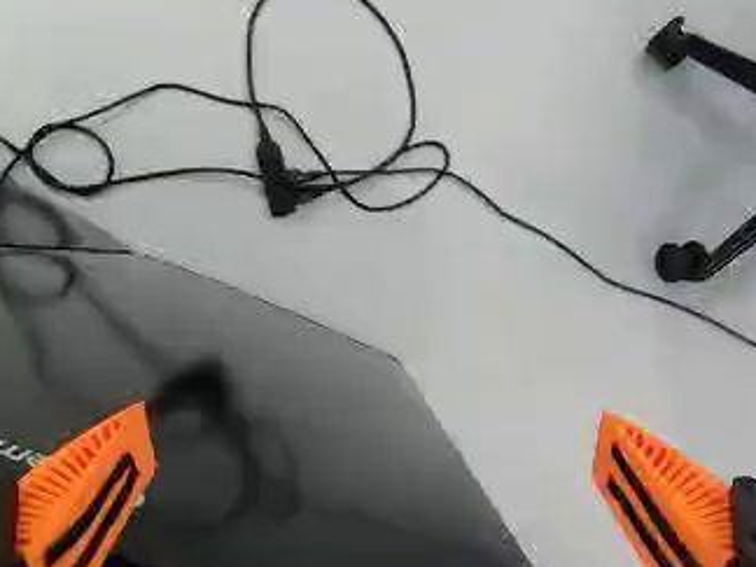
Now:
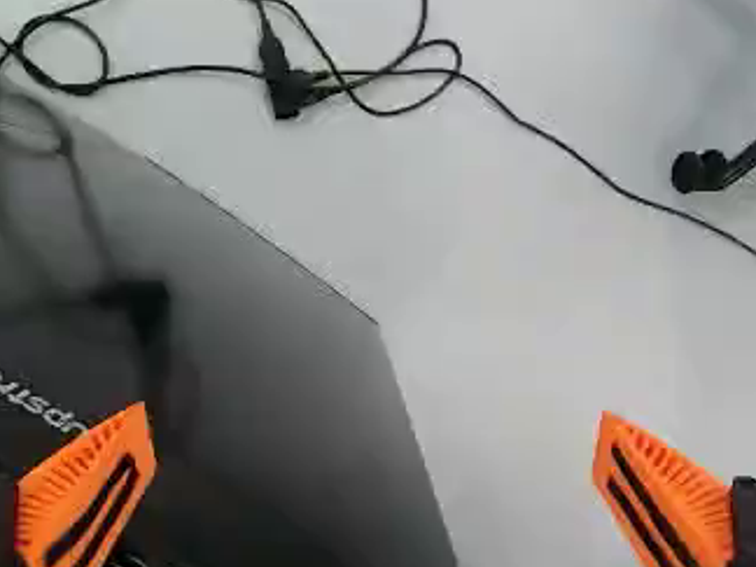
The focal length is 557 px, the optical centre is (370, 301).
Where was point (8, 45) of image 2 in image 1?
[18, 151]
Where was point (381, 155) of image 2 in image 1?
[374, 248]
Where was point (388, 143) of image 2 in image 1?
[382, 237]
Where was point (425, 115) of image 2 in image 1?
[416, 210]
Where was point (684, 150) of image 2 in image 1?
[666, 242]
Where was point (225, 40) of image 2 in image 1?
[225, 145]
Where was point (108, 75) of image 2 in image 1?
[113, 177]
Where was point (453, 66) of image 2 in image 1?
[442, 165]
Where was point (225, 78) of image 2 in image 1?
[225, 178]
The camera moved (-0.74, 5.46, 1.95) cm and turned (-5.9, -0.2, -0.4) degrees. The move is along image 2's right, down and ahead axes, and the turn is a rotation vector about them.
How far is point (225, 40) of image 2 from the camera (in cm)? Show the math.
Match in image 1: (225, 145)
Lens distortion: small
Without the rotation = (225, 145) rotated by (5.9, 0.2, 0.4) degrees = (223, 80)
Parallax in y = 80 - 40 = 40 px
Pixels from centre = 80 - 301 = -221 px
Depth = (focal length * move down - pixels from centre * move ahead) / parallax = (557 * 5.46 - (-221) * 1.95) / 40 = (3041.22 - (-430.95)) / 40 = 3472.17 / 40 = 86.8 cm
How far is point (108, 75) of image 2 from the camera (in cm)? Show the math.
Match in image 1: (113, 177)
Lens distortion: small
Without the rotation = (113, 177) rotated by (5.9, 0.2, 0.4) degrees = (109, 114)
Parallax in y = 114 - 75 = 39 px
Pixels from centre = 114 - 301 = -187 px
Depth = (focal length * move down - pixels from centre * move ahead) / parallax = (557 * 5.46 - (-187) * 1.95) / 39 = (3041.22 - (-364.65)) / 39 = 3405.87 / 39 = 87.3 cm
